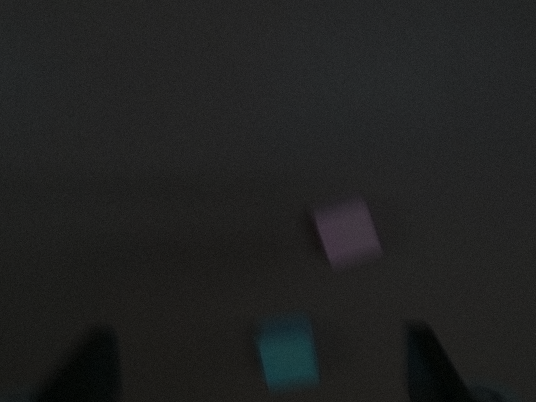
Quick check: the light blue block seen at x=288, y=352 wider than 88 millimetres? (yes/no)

No.

